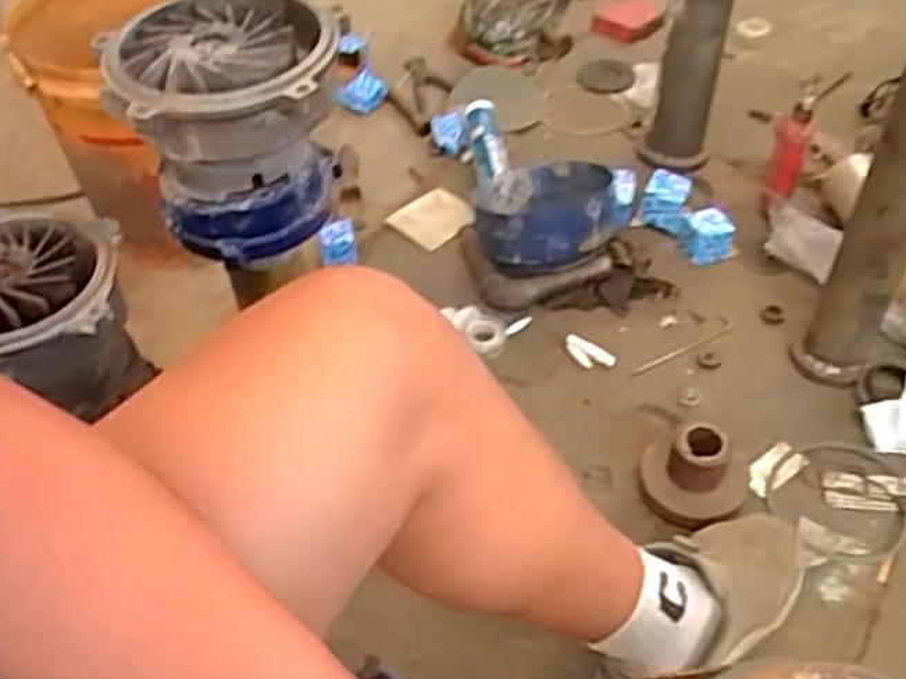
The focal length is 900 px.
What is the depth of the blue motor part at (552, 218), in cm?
124.0
